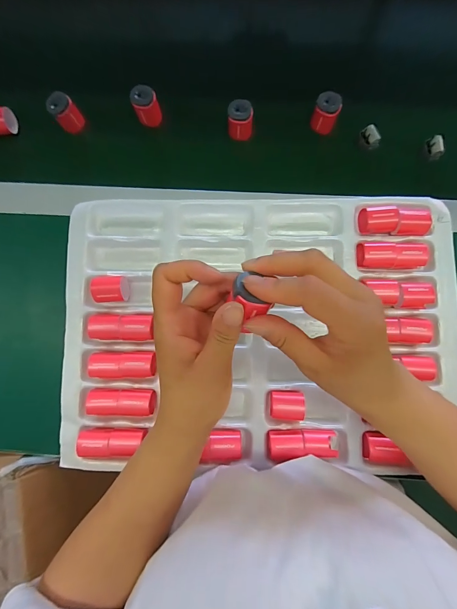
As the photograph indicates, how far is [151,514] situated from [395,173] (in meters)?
0.629

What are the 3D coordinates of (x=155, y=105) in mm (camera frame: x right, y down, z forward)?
(-94, -259, 400)

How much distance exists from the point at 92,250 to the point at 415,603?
41.2cm

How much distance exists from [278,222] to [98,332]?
256mm

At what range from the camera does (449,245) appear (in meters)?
0.361

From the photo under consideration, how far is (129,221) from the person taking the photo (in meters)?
0.394

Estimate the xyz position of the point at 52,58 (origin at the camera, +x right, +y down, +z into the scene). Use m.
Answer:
(-0.570, -0.797, 0.998)

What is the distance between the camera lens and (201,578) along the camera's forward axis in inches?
7.15

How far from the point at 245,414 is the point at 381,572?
0.202 meters

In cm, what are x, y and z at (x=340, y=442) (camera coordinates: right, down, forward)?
(12.9, 16.0, 35.6)

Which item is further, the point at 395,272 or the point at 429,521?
the point at 395,272

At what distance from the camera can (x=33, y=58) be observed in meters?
0.981

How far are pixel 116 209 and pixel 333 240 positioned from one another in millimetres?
272

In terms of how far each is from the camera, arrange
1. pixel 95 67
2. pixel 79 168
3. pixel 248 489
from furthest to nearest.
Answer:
pixel 79 168, pixel 95 67, pixel 248 489

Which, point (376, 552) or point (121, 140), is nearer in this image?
point (376, 552)

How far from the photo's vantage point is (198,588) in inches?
6.99

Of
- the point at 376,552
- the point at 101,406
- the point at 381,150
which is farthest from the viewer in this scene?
the point at 381,150

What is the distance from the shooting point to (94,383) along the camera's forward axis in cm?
36.0

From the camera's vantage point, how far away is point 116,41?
3.411 feet

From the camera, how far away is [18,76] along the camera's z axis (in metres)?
0.984

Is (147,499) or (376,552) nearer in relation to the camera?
(376,552)

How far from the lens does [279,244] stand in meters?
0.371

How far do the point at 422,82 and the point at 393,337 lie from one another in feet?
1.552
